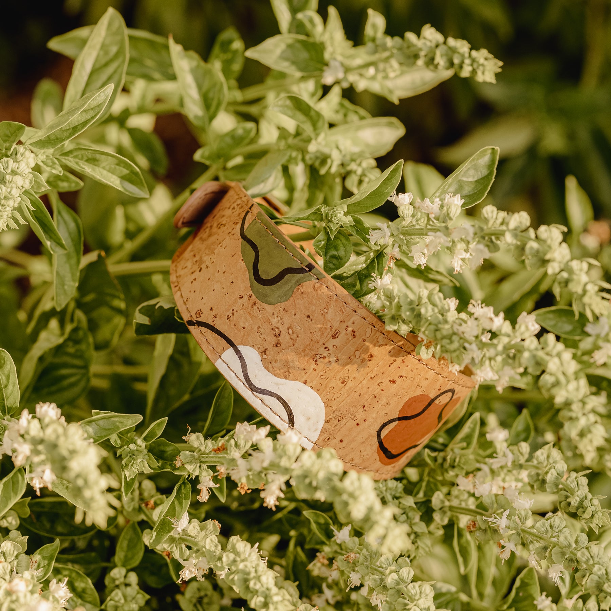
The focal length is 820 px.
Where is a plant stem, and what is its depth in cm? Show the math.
Location: (161, 219)
Endpoints: (109, 262), (217, 165)
Apparent size = sqrt((217 - 109)**2 + (262 - 165)**2) = 145 px
Real size ~ 3.7 cm
Distance from the camera = focal length * real size / apparent size = 820 * 3.7 / 145 = 20.9 cm
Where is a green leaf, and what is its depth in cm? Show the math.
Location: (71, 254)
Endpoints: (55, 194), (66, 304)
Apparent size = sqrt((66 - 55)**2 + (304 - 194)**2) = 111 px
Real size ~ 2.4 cm
Distance from the camera = focal length * real size / apparent size = 820 * 2.4 / 111 = 17.7 cm
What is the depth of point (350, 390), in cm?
15.9
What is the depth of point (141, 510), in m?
0.173
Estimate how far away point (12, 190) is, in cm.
14.8
